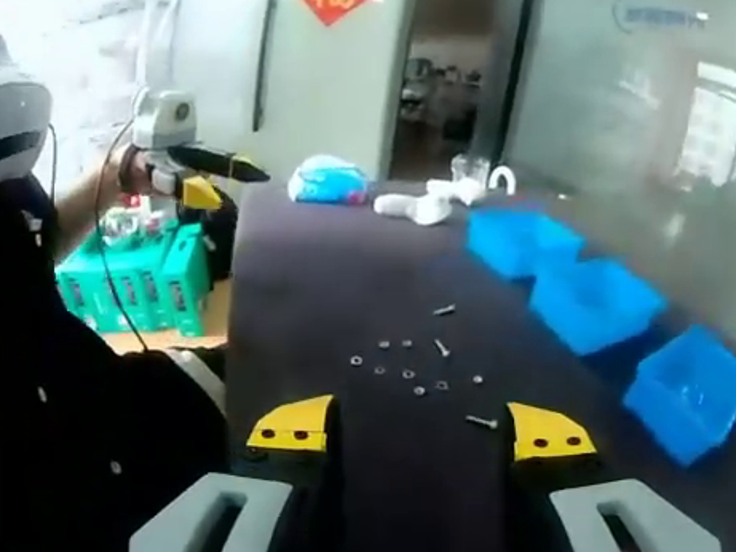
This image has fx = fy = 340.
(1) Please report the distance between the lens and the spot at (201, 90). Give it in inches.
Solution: About 57.1 inches.
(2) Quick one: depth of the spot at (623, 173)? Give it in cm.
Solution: It's 52.9 centimeters away.
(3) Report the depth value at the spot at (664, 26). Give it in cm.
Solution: 31.6 centimeters, roughly.
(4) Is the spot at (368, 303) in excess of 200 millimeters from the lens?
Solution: Yes
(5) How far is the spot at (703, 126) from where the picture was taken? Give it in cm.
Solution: The spot at (703, 126) sits about 32.1 centimeters away.
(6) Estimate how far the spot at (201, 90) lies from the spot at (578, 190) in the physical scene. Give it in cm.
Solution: About 178.8 centimeters.
